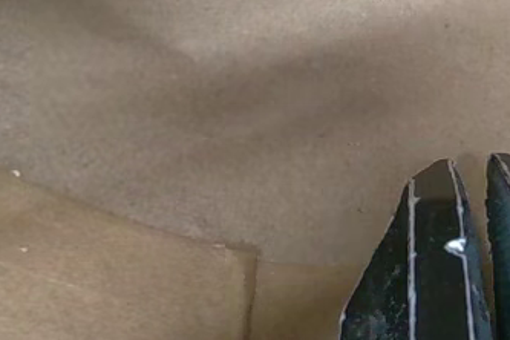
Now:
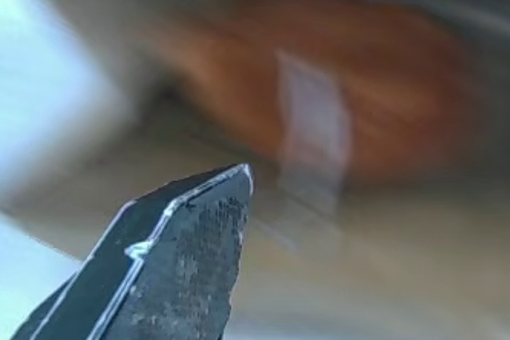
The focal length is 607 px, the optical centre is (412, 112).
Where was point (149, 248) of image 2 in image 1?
on the gripper
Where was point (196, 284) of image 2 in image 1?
on the gripper
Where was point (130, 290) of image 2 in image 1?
on the gripper
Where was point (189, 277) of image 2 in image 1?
on the gripper
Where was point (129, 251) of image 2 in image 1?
on the gripper
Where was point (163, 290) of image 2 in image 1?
on the gripper
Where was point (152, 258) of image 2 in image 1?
on the gripper
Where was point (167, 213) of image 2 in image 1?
on the gripper
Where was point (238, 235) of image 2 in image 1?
on the gripper
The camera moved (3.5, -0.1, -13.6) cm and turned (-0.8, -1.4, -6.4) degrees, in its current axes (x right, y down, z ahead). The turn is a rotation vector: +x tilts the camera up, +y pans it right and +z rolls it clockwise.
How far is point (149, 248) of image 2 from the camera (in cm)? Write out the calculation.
In image 1: it moves with the camera, so can't triangulate
Estimated depth ≈ 6.7 cm
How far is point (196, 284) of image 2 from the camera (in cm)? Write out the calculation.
In image 1: it moves with the camera, so can't triangulate
Estimated depth ≈ 7.8 cm
